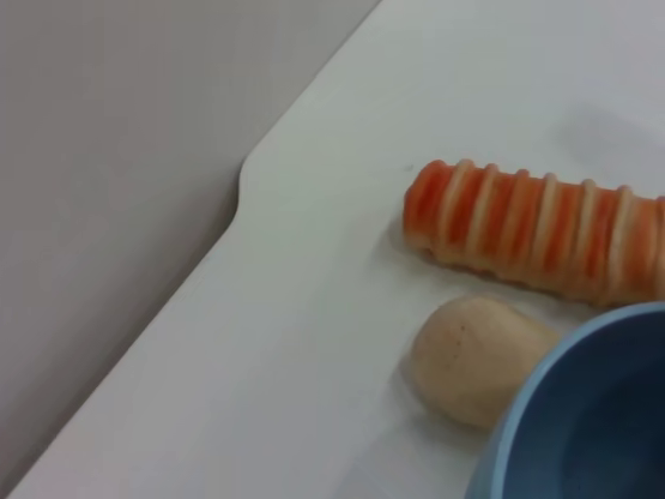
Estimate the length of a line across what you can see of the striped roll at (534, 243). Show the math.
True size ≈ 5.8 cm
Edge pixels: (528, 286), (546, 176)
Size in pixels = √((546 − 528)² + (286 − 176)²) = 111 px
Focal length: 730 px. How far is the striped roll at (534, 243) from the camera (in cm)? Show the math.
Distance from the camera = focal length × true size ÷ size in pixels = 730 × 5.8 ÷ 111 = 38.1 cm
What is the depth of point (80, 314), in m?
0.386
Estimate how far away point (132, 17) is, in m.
0.344
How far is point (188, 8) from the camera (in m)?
0.377
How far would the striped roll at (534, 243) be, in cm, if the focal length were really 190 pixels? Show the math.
Distance from the camera = focal length × true size ÷ size in pixels = 190 × 5.8 ÷ 111 = 9.9 cm
